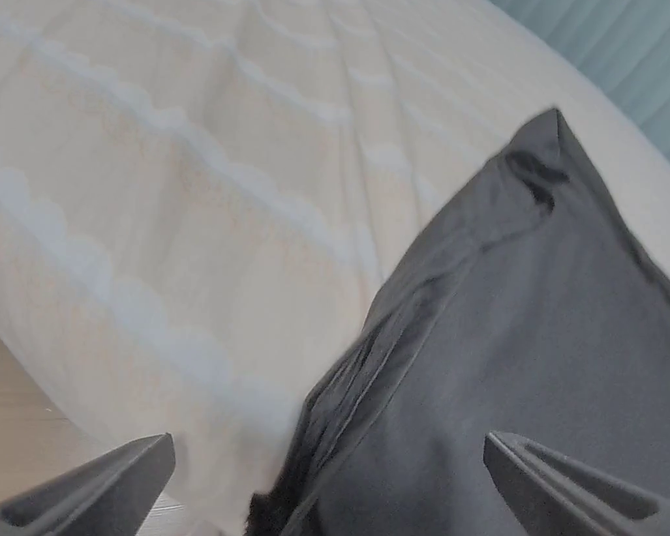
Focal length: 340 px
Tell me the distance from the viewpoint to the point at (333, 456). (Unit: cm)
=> 10.4 cm.
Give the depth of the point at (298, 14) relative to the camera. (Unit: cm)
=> 25.2 cm.
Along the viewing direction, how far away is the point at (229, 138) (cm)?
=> 15.6 cm.
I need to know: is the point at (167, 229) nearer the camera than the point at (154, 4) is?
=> Yes.
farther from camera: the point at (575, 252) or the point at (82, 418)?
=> The point at (575, 252).
